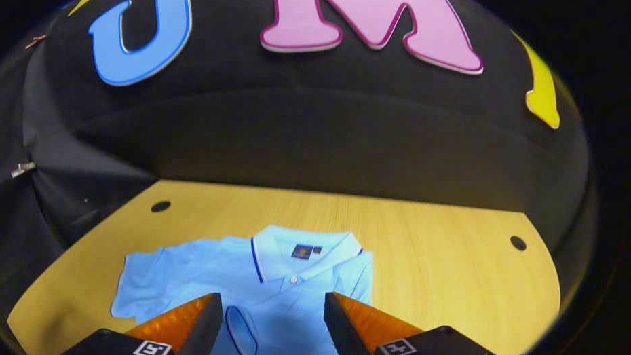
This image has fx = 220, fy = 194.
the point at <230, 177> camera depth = 48.2 cm
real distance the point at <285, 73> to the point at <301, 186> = 27.0 cm
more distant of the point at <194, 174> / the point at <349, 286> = the point at <194, 174>
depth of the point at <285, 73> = 31.0 cm
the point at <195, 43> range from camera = 26.6 cm
